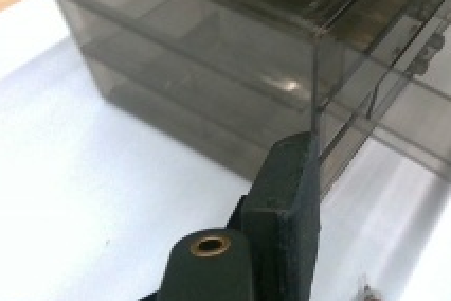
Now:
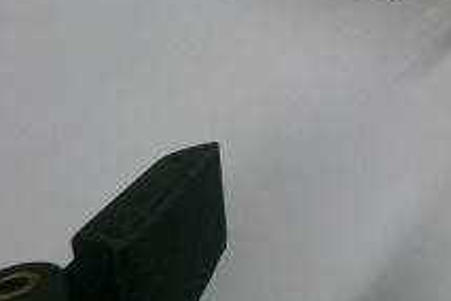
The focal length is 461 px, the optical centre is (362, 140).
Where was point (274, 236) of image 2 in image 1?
out of view
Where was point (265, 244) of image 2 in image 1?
out of view
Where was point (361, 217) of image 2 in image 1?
out of view
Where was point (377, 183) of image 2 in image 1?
out of view
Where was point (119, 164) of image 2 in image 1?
out of view
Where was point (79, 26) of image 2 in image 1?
out of view
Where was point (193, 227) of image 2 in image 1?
on the gripper
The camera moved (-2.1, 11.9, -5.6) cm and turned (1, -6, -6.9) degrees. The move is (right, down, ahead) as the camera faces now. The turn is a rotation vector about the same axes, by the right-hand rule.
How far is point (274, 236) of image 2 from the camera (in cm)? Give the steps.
Same point in image 1: out of view, so can't triangulate
Depth ≈ 17.5 cm
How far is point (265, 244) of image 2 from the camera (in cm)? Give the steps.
Same point in image 1: out of view, so can't triangulate
Depth ≈ 17.3 cm
